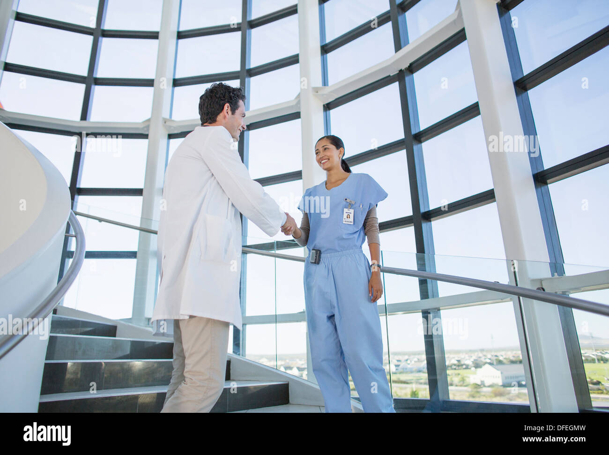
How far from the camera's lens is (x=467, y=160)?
439cm

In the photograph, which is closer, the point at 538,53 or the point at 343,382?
the point at 343,382

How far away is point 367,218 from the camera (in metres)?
1.88

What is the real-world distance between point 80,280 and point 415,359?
2.76 meters

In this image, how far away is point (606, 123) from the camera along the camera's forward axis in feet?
11.1

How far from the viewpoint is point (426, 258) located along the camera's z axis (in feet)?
7.02

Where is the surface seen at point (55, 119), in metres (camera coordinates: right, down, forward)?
(-3.61, -1.57, 6.02)

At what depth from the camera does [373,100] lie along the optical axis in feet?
17.9

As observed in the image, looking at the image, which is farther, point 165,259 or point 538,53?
point 538,53

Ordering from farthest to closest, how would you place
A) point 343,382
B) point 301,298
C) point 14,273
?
point 301,298 > point 343,382 > point 14,273

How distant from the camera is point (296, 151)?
5.88 meters

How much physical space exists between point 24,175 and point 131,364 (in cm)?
123

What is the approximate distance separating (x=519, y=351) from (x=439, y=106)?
11.1ft

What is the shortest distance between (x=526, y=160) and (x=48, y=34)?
7.00 meters

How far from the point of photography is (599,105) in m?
3.44

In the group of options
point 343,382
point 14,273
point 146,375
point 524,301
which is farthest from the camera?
point 146,375

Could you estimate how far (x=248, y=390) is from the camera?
7.72 feet

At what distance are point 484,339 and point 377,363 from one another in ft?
4.01

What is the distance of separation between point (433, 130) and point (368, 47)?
1.73 meters

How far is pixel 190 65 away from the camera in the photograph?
6.78 m

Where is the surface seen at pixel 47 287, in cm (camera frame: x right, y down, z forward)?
(-101, 24, 163)

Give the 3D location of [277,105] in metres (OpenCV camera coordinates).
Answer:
(-0.38, -1.71, 5.86)

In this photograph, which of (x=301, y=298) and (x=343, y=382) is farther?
(x=301, y=298)
